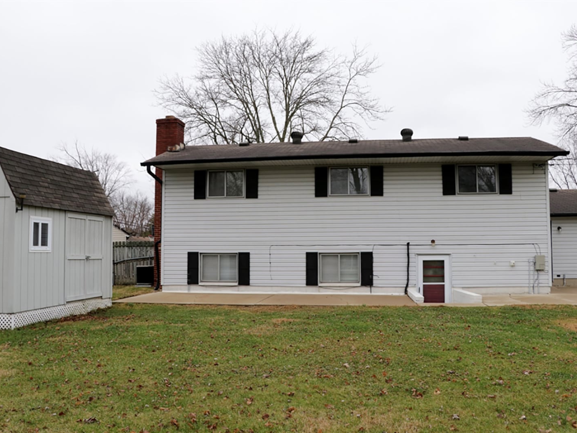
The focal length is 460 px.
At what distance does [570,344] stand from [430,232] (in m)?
6.91

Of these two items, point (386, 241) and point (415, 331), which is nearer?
point (415, 331)

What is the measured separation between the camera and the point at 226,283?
1396 cm

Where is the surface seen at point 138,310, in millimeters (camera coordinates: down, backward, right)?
(2162, -10683, -3460)

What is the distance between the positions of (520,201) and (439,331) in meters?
7.18

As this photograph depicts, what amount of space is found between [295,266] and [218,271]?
244cm

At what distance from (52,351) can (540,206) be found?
12390mm

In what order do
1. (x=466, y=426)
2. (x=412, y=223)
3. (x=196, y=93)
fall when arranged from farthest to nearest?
1. (x=196, y=93)
2. (x=412, y=223)
3. (x=466, y=426)

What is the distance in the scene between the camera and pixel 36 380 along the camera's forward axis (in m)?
5.23

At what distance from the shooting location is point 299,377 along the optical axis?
204 inches

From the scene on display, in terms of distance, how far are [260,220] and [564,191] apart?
446 inches

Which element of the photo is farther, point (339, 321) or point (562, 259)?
point (562, 259)

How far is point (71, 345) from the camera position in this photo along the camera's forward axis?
6.90 metres

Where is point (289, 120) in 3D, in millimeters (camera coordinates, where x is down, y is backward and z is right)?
(-5696, -27304, 91)

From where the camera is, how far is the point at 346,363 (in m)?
5.71

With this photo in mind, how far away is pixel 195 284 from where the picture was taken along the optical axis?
14137mm

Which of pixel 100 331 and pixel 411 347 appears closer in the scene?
pixel 411 347

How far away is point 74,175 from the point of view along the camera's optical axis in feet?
34.5

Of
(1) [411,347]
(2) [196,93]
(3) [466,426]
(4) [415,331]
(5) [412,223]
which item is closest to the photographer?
(3) [466,426]

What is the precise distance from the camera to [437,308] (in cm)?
992

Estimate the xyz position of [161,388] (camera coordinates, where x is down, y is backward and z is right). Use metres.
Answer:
(1.82, -4.87, -1.34)

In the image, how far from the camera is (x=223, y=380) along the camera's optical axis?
202 inches

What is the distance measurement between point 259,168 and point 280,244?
239cm
